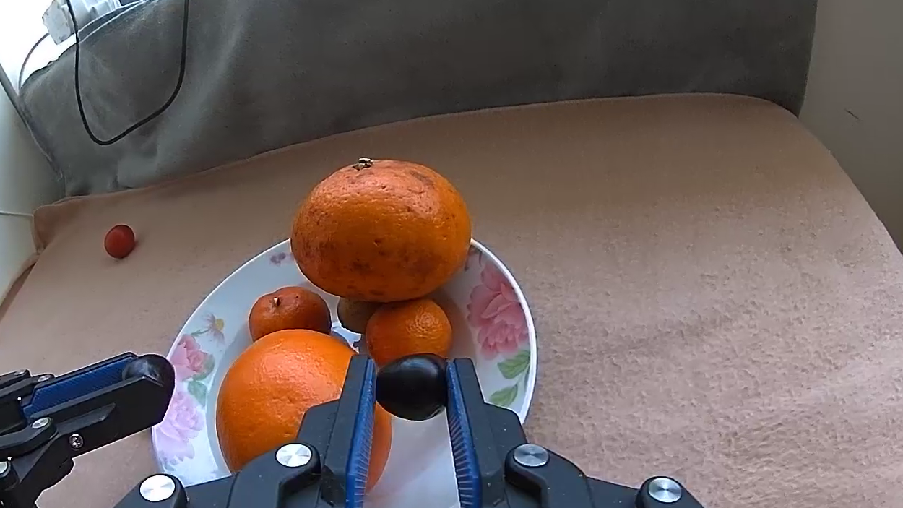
[request] To list the small round red tomato at pixel [119, 240] after the large orange at pixel [384, 230] when naming things across the image from one edge to the other, which edge, left or right, do you begin at?
[reply] Right
[request] If someone meant to list the small round red tomato at pixel [119, 240] and the large orange at pixel [384, 230] from right to left but mistakenly went left to right, which would they name first, the large orange at pixel [384, 230] or the small round red tomato at pixel [119, 240]?
[reply] The small round red tomato
